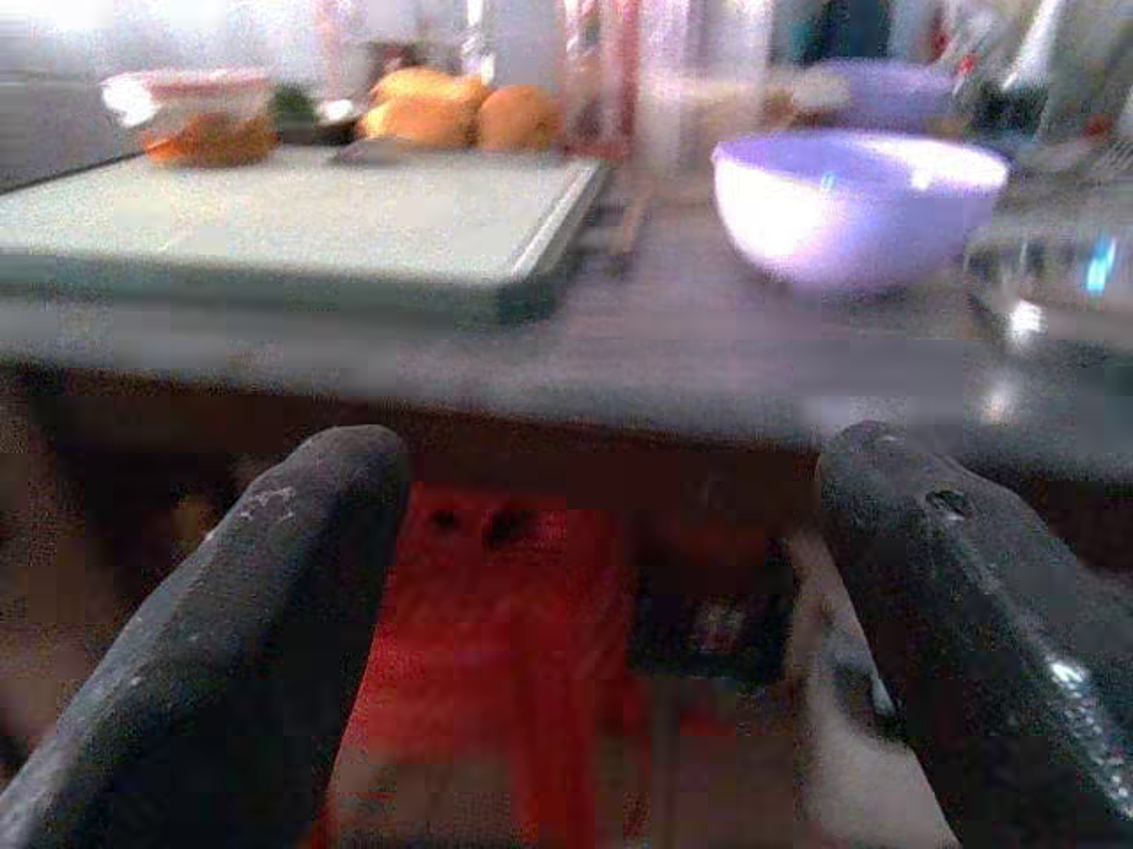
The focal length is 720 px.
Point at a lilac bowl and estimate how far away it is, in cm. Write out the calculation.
Position in the image: (836, 211)
Edge pixels: (719, 211), (992, 211)
Size in pixels = 992 - 719 = 273 px
Actual size ≈ 12.3 cm
Depth = focal length · actual size / size in pixels = 720 · 12.3 / 273 = 32.4 cm
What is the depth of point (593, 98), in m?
0.634
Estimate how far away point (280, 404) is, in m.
0.319
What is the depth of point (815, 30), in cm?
76.7
